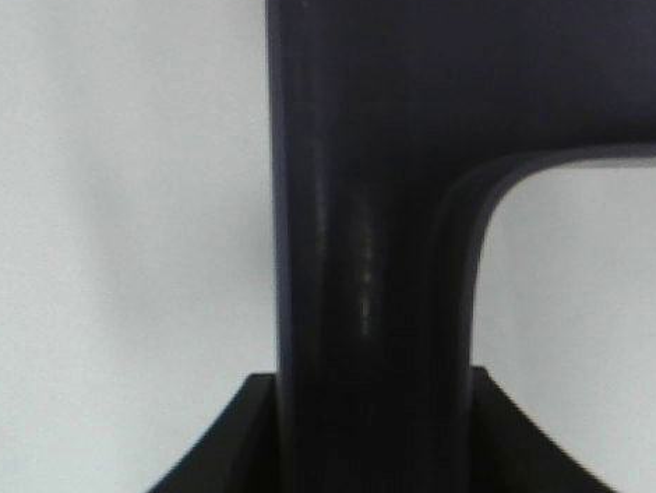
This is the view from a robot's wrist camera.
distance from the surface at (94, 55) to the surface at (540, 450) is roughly 136 mm
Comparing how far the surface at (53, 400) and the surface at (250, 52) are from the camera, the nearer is the surface at (250, 52).
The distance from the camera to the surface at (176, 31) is 165 mm.
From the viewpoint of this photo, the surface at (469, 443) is 104 mm away.
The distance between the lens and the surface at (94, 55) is 168 mm.
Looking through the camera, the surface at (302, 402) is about 112 mm away.
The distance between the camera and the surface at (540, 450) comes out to 89 mm.
